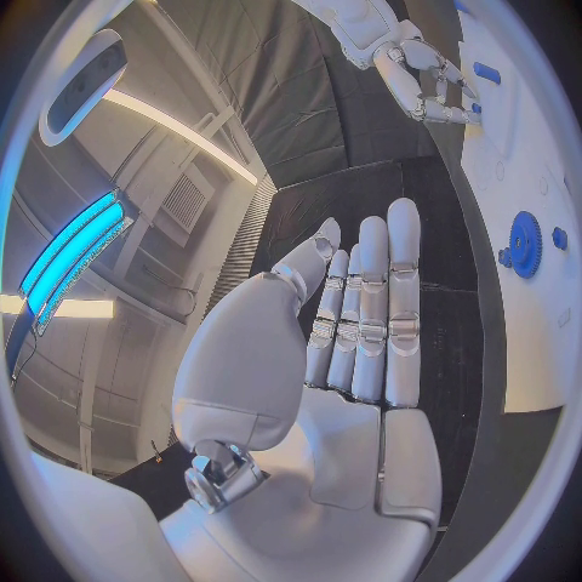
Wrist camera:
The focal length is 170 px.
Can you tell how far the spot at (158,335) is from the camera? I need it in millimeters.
Roughly 1258 millimeters.
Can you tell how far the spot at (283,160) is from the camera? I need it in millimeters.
Close to 1234 millimeters.
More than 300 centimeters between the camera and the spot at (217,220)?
no
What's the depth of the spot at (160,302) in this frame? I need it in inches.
The depth is 53.3 inches.
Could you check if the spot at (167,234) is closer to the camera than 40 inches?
no
